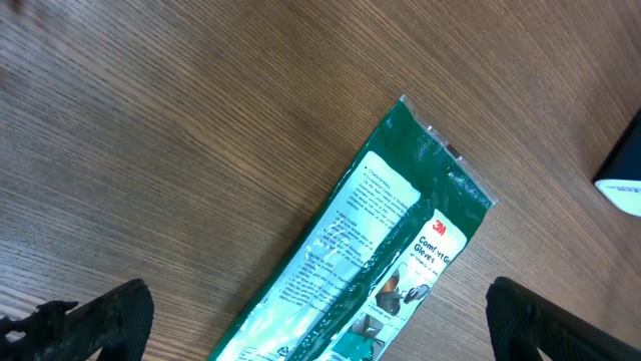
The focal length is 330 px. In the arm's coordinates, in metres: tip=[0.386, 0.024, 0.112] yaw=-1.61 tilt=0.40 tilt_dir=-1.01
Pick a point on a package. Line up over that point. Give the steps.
Package: at (391, 230)
Going straight down, the gripper lands at: (255, 190)
Error right in the image ≈ 0.093 m
Error up in the image ≈ -0.033 m
Image right, in the arm's axes = (cos(yaw), sin(yaw)) = (cos(-1.61), sin(-1.61)) = (-0.039, -0.999)
Image up, in the arm's axes = (-sin(yaw), cos(yaw)) = (0.999, -0.039)
Move = error right × image right + error up × image up = 0.093 × (-0.039, -0.999) + (-0.033) × (0.999, -0.039) = (-0.037, -0.092) m
Goal = tip + move = (0.386, 0.024) + (-0.037, -0.092) = (0.349, -0.068) m
Distance to move = √((-0.037)² + (-0.092)²) = 0.099 m
Lined up to begin with (within 0.02 m)? 0.099 ≥ 0.02, so no
